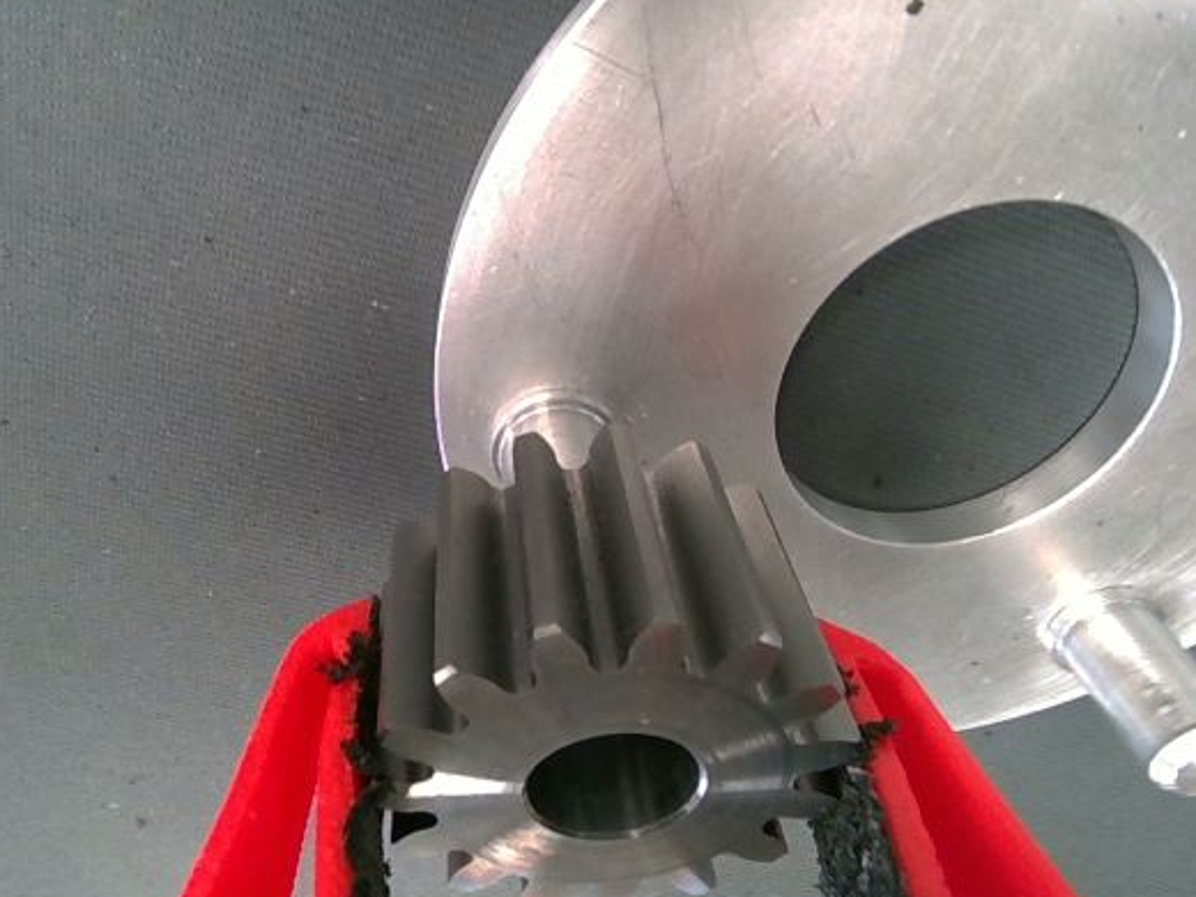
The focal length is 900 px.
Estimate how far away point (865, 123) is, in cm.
9.9
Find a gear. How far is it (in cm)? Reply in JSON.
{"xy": [612, 693], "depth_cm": 7.1}
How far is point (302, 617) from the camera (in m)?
0.141
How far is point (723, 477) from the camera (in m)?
0.123
